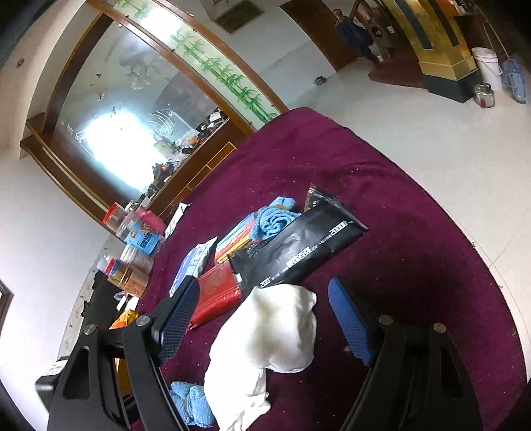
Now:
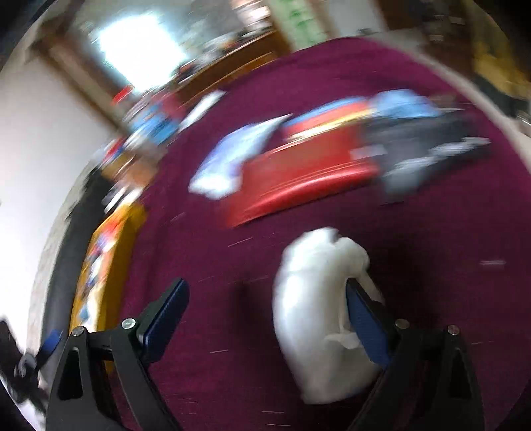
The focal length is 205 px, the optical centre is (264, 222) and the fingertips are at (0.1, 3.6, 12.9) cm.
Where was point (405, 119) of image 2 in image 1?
[262, 242]
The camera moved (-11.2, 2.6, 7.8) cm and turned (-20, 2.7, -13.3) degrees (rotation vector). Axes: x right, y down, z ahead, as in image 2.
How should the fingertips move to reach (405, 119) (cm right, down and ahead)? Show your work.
Same point in image 1: (262, 242)
Lens distortion: too large to triangulate
Depth by eye ≈ 11.0 cm
Right of the camera ≈ 10.4 cm
Down from the camera ≈ -7.6 cm
From the fingertips = (right, down, depth) − fingertips = (10.4, -7.6, 11.0) − (0.1, 3.6, 12.9) = (10.3, -11.2, -1.9) cm
Between the fingers? no
